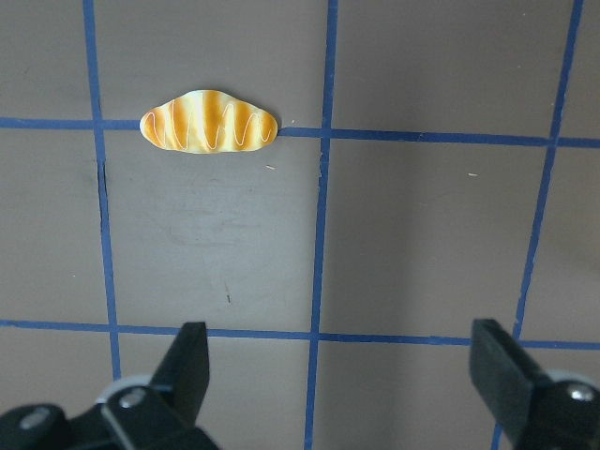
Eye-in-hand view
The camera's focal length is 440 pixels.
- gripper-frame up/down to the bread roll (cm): 7.9 up
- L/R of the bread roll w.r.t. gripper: left
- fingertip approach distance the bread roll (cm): 28.3
